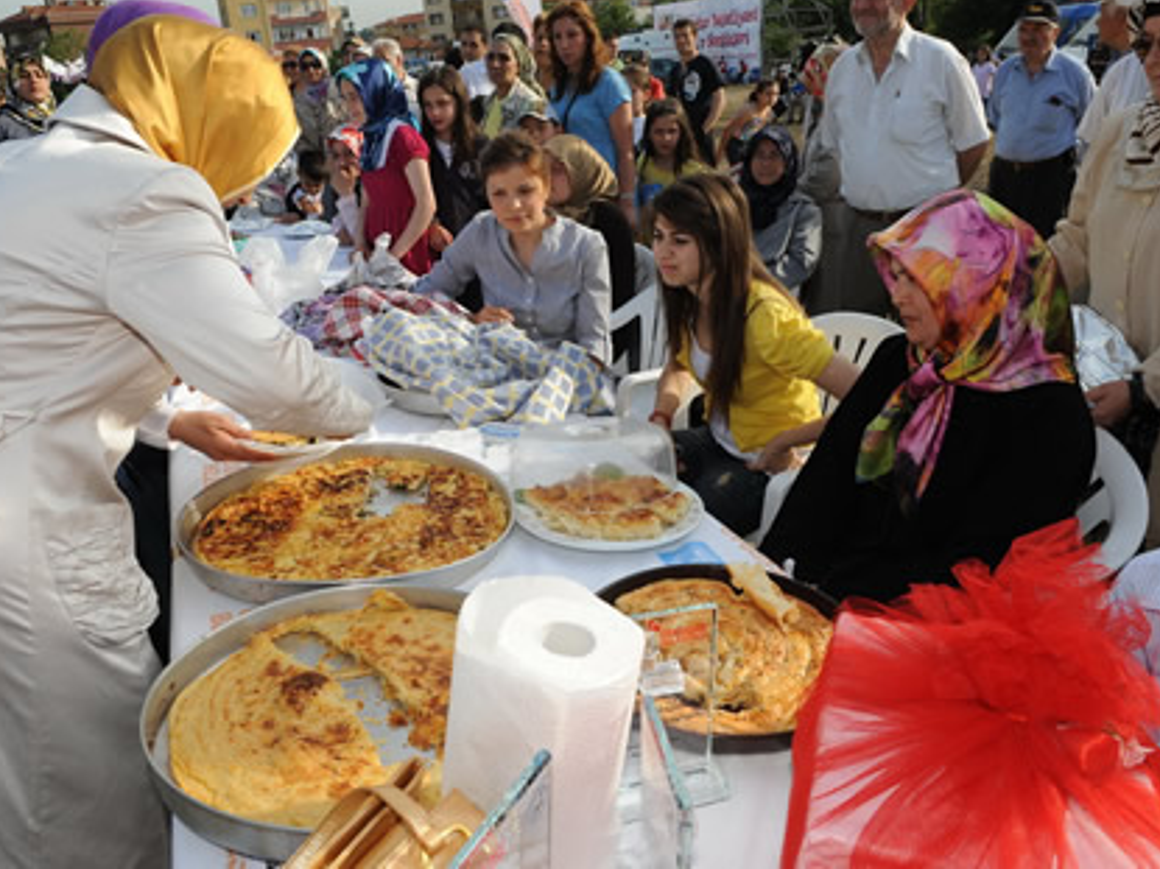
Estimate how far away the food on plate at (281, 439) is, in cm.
241.9
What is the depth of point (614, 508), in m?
1.925
